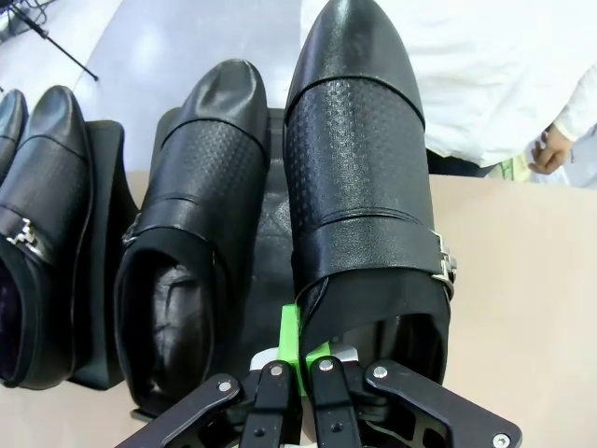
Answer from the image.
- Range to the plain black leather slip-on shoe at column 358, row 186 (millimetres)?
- 126 millimetres
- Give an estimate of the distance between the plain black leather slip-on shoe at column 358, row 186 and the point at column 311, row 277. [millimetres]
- 38 millimetres
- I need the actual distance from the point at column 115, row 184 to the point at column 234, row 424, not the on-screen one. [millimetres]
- 244 millimetres
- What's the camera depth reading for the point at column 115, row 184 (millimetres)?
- 265 millimetres
